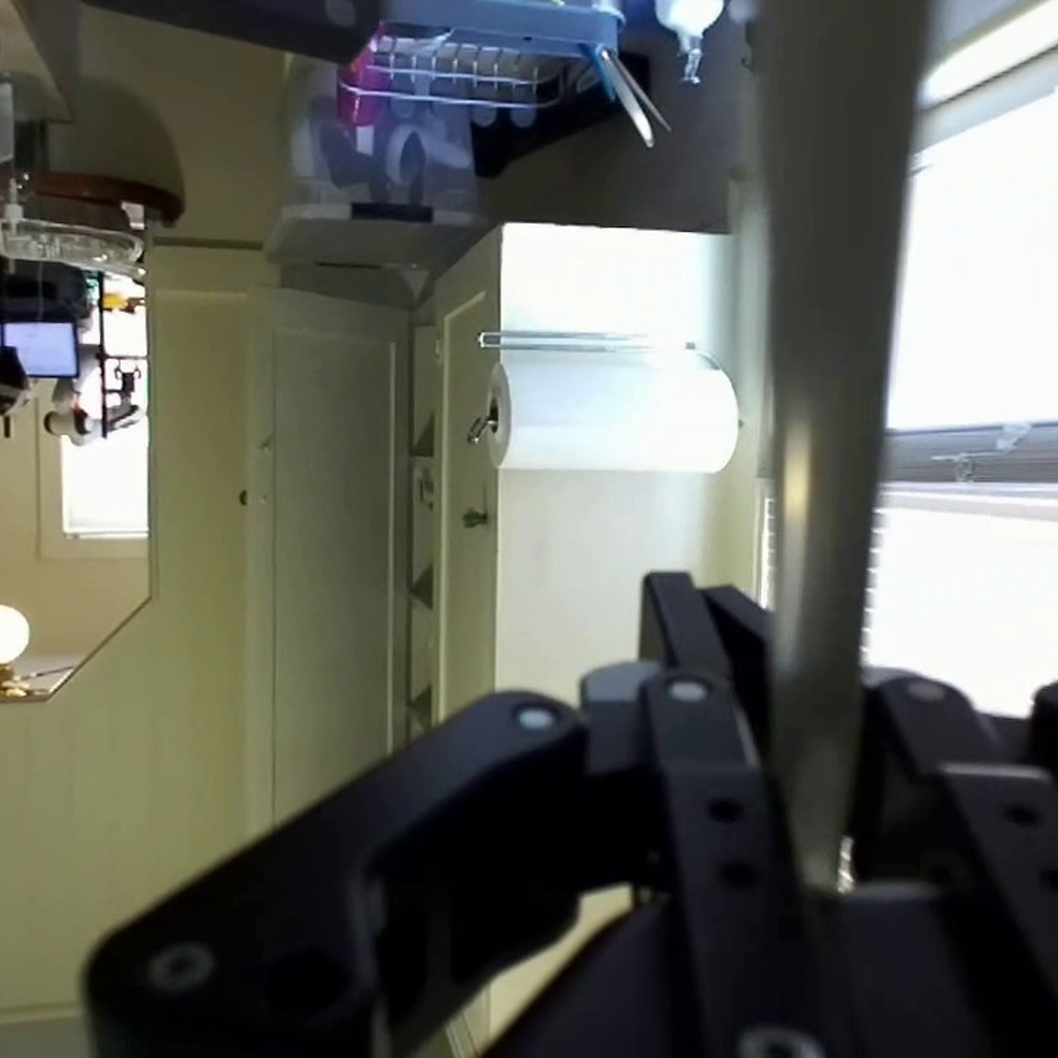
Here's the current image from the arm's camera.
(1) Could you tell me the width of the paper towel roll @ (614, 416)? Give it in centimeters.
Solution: The span of the paper towel roll @ (614, 416) from edge to edge is 14.7 centimeters.
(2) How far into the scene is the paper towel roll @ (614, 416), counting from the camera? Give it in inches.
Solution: Relative to the camera, the paper towel roll @ (614, 416) sits at a depth of 50.6 inches.
